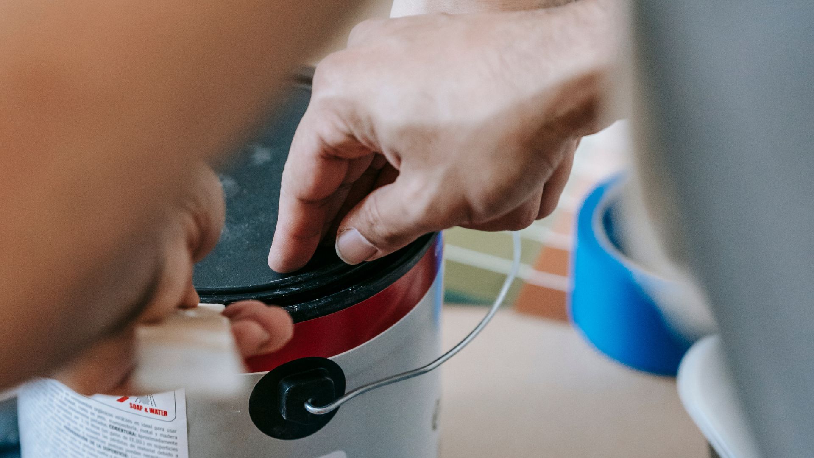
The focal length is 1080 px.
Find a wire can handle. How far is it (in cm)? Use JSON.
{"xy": [440, 358], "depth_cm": 61.6}
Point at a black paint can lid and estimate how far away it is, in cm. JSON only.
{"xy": [259, 227], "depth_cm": 58.1}
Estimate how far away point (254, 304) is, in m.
0.526
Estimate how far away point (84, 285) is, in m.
0.325
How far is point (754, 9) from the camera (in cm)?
32.9
